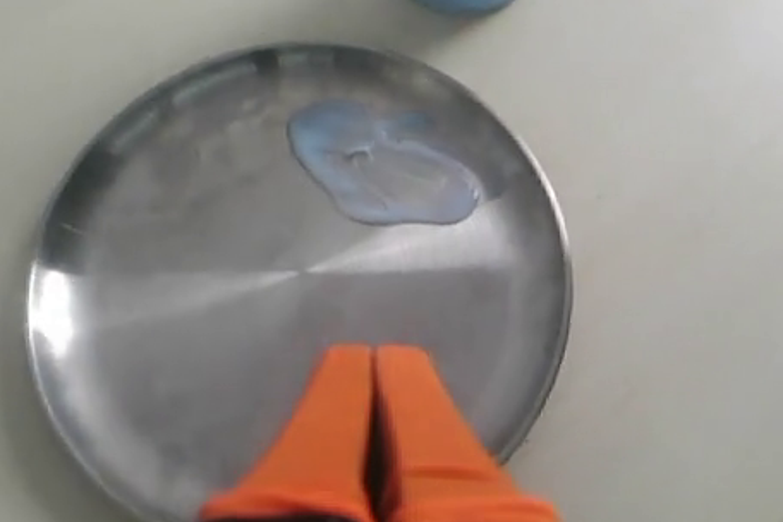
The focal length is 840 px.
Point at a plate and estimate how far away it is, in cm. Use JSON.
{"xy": [170, 296], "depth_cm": 41.8}
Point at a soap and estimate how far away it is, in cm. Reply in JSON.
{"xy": [385, 163], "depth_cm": 44.7}
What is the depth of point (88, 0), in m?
0.521
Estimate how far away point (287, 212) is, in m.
0.438
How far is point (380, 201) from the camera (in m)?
0.437
